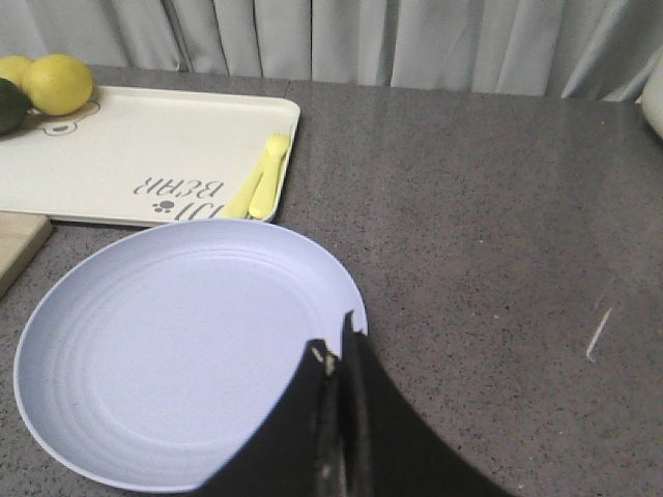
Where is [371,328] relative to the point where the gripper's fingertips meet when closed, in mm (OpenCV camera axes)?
(30, 38, 270)

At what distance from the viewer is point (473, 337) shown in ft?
1.258

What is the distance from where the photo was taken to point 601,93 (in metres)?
0.714

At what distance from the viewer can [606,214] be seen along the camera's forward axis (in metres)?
0.507

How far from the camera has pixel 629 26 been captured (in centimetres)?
64.6

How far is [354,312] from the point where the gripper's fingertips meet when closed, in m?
0.246

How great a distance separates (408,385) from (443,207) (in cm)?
21.3

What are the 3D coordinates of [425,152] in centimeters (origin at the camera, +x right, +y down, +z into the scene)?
(11.2, -9.6, 58.7)

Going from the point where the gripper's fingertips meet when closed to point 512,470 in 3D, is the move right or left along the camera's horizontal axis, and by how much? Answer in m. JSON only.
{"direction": "right", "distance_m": 0.107}

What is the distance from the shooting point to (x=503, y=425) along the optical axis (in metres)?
0.329

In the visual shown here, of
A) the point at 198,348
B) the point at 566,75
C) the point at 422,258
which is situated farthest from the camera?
the point at 566,75

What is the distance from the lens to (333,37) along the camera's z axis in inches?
27.30

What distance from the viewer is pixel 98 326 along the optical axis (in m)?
0.370

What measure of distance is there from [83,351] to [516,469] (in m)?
0.290

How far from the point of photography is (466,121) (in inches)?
25.53

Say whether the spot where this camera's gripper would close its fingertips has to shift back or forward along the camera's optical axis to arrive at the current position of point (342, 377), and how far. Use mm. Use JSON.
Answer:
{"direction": "back", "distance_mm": 23}

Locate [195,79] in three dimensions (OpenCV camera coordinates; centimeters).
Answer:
(-18.7, -22.1, 72.1)

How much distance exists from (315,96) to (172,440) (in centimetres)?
49.4

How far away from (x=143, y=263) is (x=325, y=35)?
430 millimetres

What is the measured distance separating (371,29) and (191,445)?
56.5 centimetres

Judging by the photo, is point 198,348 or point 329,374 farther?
point 198,348

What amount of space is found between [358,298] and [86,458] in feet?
0.630

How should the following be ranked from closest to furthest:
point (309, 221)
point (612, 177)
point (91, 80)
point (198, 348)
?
point (198, 348) → point (309, 221) → point (612, 177) → point (91, 80)

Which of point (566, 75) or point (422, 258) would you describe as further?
point (566, 75)

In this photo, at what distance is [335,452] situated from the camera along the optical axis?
8.4 centimetres

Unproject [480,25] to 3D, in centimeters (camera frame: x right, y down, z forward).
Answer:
(19.6, -27.3, 66.4)

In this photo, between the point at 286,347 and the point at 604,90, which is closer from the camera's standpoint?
the point at 286,347
